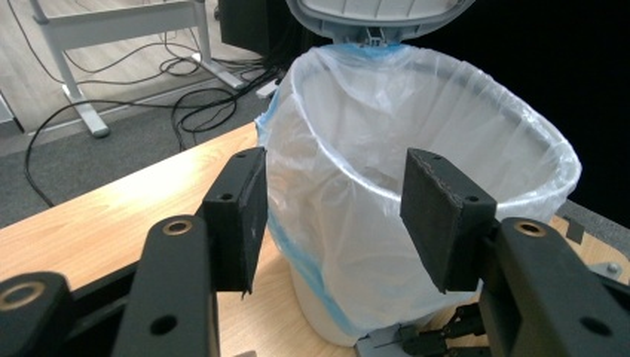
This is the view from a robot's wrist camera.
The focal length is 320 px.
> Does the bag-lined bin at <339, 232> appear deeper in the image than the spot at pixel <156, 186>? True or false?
false
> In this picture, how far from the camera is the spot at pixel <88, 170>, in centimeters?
132.0 centimeters
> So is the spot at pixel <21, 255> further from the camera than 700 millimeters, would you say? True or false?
false
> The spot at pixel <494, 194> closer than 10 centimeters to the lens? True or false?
false
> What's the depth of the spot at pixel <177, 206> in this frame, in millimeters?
451 millimeters
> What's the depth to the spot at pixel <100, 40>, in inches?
62.8 inches
